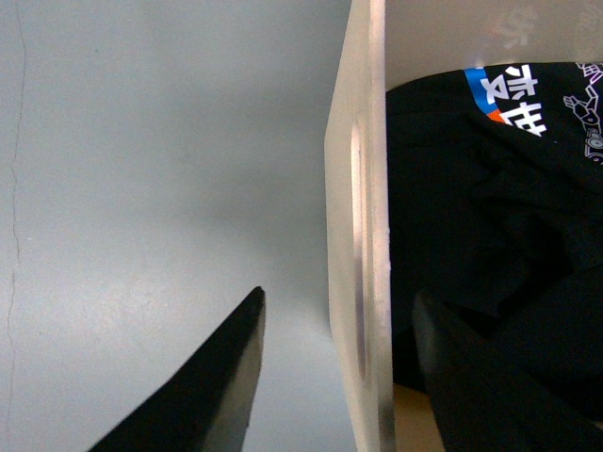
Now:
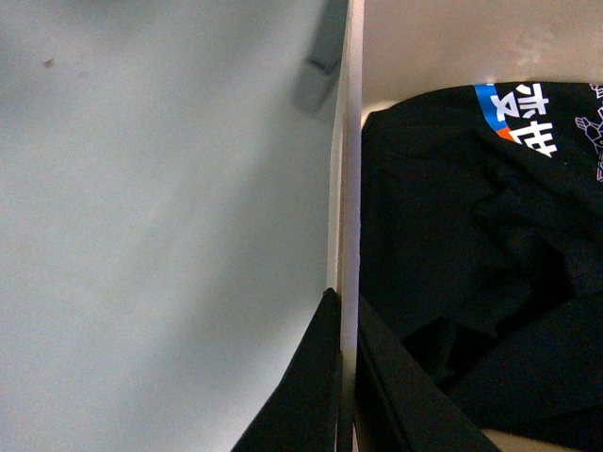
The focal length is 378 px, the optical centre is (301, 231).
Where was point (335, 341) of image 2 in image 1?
on the gripper
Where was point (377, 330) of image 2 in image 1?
on the gripper
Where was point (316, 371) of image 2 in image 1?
on the gripper
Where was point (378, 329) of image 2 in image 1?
on the gripper
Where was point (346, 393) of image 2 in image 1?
on the gripper
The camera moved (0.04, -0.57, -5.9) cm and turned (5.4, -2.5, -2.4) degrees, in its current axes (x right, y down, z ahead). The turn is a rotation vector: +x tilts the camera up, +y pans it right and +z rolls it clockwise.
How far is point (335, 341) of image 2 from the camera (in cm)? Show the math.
Match in image 1: it moves with the camera, so can't triangulate
Depth by eye: about 7.6 cm
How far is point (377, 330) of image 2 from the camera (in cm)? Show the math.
Match in image 1: it moves with the camera, so can't triangulate
Depth by eye: about 7.9 cm
